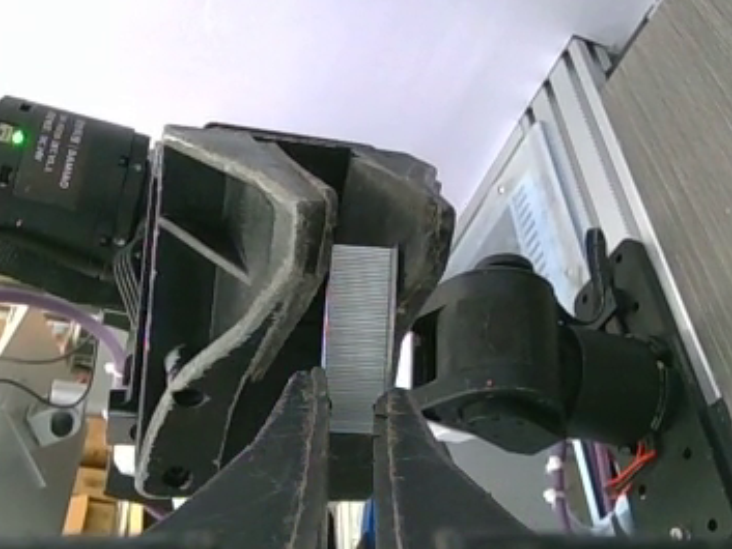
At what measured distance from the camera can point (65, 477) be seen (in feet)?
2.755

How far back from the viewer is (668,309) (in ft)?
1.521

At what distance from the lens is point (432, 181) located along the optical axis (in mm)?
173

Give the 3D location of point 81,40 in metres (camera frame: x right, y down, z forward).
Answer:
(-0.219, -0.181, 0.630)

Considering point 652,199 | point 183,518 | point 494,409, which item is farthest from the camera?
point 652,199

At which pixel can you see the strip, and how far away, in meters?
[363,334], 0.154 meters

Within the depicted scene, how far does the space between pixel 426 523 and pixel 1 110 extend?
23.9cm

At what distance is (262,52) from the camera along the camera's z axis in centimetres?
64.6

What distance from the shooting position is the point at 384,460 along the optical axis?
0.102m

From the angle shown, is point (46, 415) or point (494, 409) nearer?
point (494, 409)

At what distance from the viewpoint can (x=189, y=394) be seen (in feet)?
0.675

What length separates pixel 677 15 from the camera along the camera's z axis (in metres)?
0.521

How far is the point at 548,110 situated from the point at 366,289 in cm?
54.0

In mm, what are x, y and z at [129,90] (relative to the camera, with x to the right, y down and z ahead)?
(-193, -150, 666)

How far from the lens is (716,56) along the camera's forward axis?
18.71 inches

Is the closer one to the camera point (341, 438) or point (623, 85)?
point (341, 438)

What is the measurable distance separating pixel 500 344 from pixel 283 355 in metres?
0.213

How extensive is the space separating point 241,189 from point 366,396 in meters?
0.068
